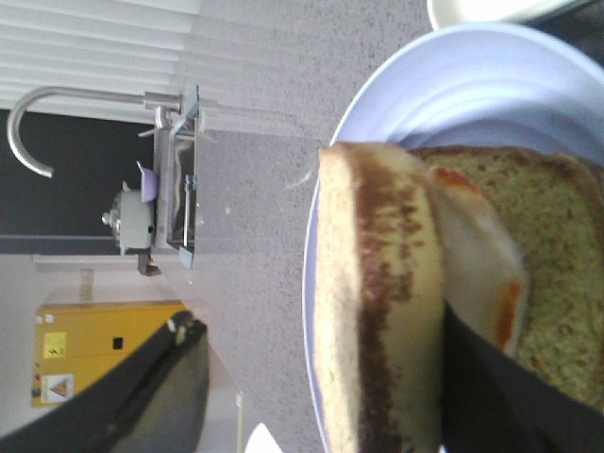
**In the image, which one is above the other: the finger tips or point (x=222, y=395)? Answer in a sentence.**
The finger tips appear above point (x=222, y=395) in the image.

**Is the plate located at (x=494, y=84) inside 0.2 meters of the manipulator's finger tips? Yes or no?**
yes

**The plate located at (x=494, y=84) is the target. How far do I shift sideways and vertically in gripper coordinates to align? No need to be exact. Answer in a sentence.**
To line the gripper up with the plate located at (x=494, y=84) in its own frame, it should move 0.07 meters right and 0.06 meters up.

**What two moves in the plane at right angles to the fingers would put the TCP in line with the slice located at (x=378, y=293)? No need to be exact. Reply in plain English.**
0.01 meters right and 0.02 meters up to line up with the slice located at (x=378, y=293).

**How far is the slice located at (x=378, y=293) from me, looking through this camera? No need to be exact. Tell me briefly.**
Around 0.10 meters.

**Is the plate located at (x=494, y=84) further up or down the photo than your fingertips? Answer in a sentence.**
In the photo, the plate located at (x=494, y=84) appears further up.

